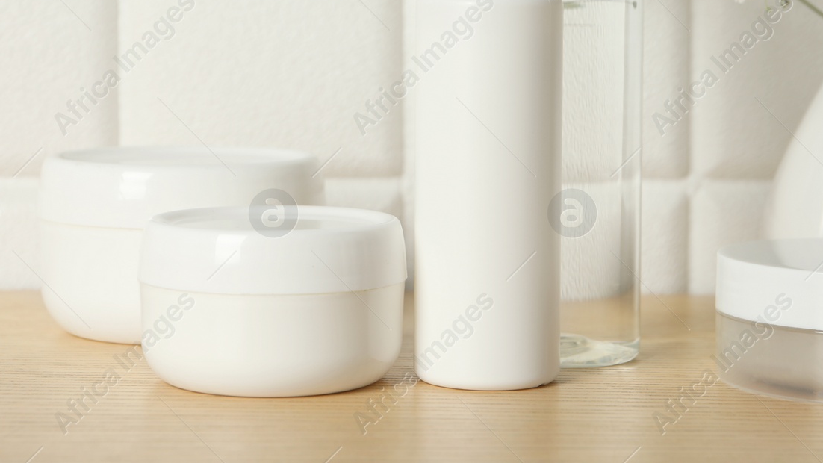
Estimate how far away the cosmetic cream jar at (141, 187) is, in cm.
96.5
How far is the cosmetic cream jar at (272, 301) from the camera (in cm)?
90.6
